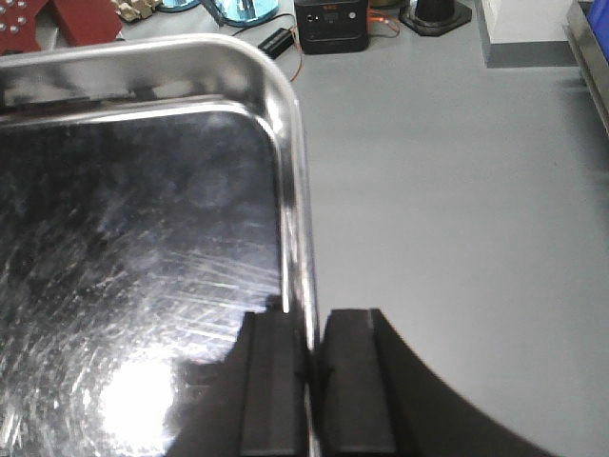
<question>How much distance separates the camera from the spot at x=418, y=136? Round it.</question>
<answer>172 cm or so.</answer>
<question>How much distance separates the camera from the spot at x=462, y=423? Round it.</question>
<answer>8 cm or so.</answer>
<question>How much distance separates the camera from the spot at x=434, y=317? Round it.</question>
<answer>130 cm or so.</answer>
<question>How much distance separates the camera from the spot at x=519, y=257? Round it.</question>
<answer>138 cm or so.</answer>
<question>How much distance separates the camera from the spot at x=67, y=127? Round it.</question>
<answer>20 cm or so.</answer>
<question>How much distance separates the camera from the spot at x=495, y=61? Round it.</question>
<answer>186 cm or so.</answer>
